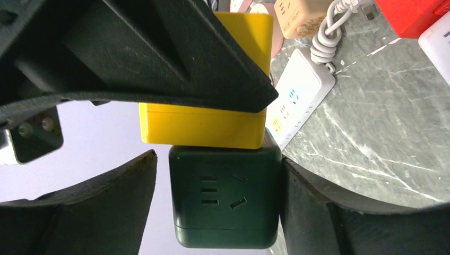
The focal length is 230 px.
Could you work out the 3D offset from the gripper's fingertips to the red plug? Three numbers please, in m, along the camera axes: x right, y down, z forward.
(0.145, -0.101, 0.019)
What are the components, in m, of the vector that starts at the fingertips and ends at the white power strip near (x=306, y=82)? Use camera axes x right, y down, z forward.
(0.129, -0.087, 0.191)
